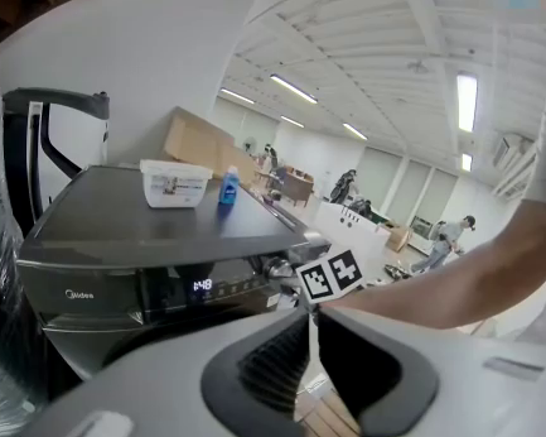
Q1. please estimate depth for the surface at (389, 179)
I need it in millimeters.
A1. About 4323 millimeters

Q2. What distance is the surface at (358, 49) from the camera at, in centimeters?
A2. About 173.6 centimeters

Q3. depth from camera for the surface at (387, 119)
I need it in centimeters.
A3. About 331.3 centimeters

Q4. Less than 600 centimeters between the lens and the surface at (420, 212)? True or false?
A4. True

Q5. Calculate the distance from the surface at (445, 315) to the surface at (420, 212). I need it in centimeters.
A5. About 519.5 centimeters

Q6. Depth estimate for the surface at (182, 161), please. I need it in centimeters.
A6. About 89.7 centimeters

